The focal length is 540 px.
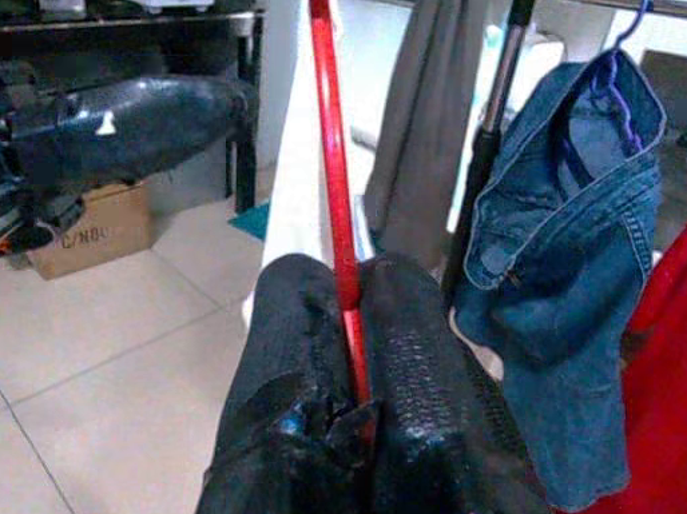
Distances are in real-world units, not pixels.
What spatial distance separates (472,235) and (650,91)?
0.231 m

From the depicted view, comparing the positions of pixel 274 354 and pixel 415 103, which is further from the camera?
pixel 415 103

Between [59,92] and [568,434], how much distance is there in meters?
0.573

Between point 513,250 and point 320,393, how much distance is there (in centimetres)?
60.8

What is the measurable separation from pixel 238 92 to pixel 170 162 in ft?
0.101

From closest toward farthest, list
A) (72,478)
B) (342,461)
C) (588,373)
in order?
(342,461) → (588,373) → (72,478)

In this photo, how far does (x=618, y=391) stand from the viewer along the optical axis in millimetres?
548

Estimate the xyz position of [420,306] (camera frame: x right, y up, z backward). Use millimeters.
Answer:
(10, -6, -73)

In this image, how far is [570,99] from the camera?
574 millimetres

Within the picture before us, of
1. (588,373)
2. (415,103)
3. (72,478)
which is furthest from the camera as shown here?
(415,103)

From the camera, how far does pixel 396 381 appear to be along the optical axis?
2.51 inches

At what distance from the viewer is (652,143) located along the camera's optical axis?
1.537ft

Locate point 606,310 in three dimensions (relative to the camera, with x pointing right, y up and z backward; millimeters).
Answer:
(241, -49, -517)

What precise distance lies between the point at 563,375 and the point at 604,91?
0.949 ft

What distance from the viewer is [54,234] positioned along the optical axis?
179mm

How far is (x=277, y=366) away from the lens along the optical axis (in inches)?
2.64

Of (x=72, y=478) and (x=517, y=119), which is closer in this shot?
(x=517, y=119)

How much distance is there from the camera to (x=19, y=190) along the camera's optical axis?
15.8 cm

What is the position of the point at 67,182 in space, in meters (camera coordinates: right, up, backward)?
(-0.084, 0.023, -0.162)

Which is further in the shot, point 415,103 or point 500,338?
point 415,103

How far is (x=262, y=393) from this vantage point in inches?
2.55

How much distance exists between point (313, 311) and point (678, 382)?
65.0cm

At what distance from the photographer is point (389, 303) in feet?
0.239
